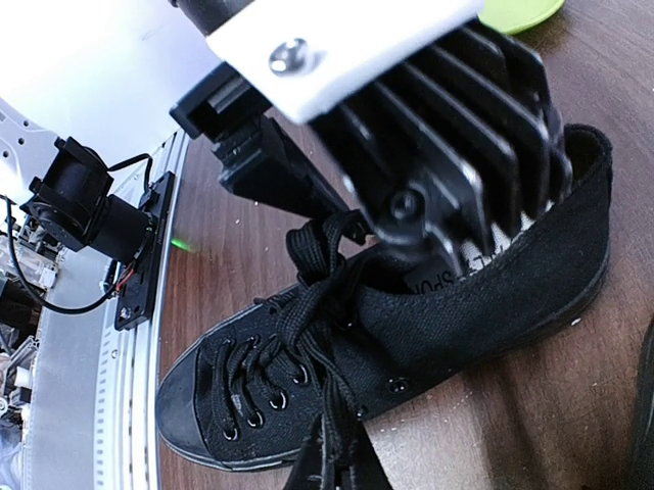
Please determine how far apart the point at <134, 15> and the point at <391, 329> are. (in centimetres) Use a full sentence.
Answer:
The distance from the point at <134, 15> to the point at <391, 329> is 46.8 centimeters.
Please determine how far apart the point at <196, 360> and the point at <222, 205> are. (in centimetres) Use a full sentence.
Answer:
The distance from the point at <196, 360> to the point at <222, 205> is 16.9 centimeters.
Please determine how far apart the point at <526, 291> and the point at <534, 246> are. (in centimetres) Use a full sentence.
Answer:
The distance from the point at <526, 291> to the point at <534, 246> is 1.5 centimeters.
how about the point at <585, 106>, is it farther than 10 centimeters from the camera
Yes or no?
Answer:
yes
